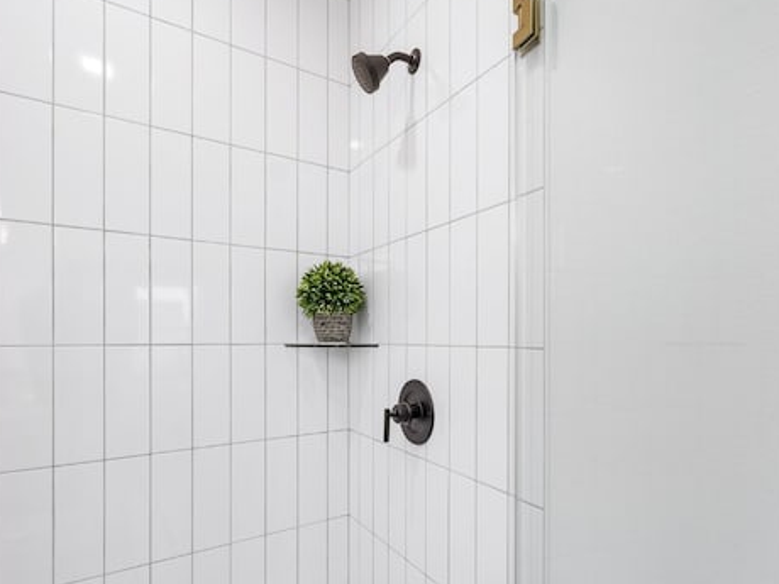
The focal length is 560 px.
the corner shower shelf at 331,346 → the shower head at 380,66 length (meters): 0.84
depth at the shower head at 380,66 (meters): 1.54
the surface at 244,256–the potted plant at 331,300 distance (meters): 0.31
range to the potted plant at 331,300 (meters): 1.72
Euclidean the surface at 744,68–the surface at 161,159 (meters): 1.45
closer to camera (the surface at 68,288 vs the corner shower shelf): surface at 68,288
